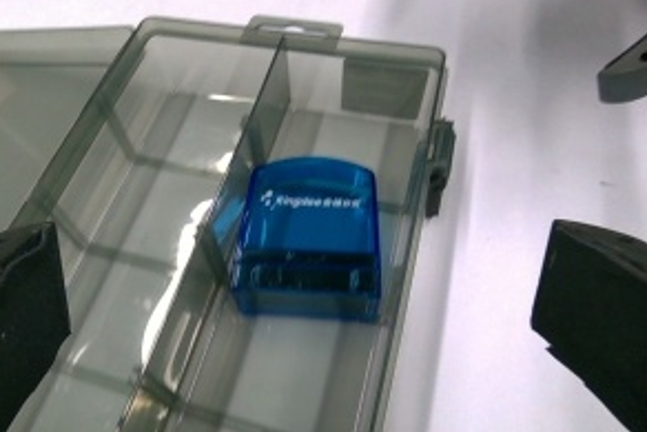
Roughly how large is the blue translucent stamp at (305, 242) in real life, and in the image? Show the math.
Physical size ≈ 6.0 cm
Edge pixels: (305, 158), (305, 315)
Size in the image = 315 - 158 = 157 px
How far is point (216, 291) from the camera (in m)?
0.182
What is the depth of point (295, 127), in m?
0.222
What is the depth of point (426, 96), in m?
0.197
